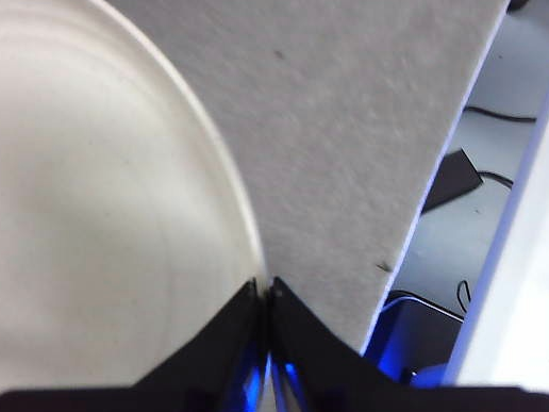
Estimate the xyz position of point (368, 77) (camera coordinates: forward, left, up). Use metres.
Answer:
(0.334, -0.065, 0.089)

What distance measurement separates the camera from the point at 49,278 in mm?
178

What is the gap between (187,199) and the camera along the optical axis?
157 mm

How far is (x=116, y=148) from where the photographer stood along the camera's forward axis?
0.16 meters

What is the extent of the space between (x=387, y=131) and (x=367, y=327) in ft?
0.42

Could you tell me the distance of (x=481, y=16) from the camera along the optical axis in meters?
0.35

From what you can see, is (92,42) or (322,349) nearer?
(322,349)

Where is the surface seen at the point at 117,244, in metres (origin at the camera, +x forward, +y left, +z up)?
(0.167, 0.054, -0.013)

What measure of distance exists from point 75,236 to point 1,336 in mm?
53

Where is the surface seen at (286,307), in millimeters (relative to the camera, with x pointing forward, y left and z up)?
(110, -3, -23)

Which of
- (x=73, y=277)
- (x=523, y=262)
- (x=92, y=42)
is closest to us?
(x=92, y=42)

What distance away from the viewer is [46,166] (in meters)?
0.17

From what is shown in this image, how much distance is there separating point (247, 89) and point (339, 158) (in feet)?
0.26

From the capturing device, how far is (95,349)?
17.8cm

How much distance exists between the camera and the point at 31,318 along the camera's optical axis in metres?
0.18

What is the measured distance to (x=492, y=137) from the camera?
128.9 centimetres

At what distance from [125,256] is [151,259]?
0.034 feet

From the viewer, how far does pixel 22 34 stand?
0.16 meters

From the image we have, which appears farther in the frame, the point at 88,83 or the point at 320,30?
the point at 320,30

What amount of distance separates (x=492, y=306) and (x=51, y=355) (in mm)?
269

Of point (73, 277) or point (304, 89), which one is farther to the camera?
point (304, 89)

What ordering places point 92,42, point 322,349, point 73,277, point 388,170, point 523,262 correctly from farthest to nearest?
point 523,262 → point 388,170 → point 73,277 → point 92,42 → point 322,349

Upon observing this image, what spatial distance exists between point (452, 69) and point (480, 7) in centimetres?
6.0
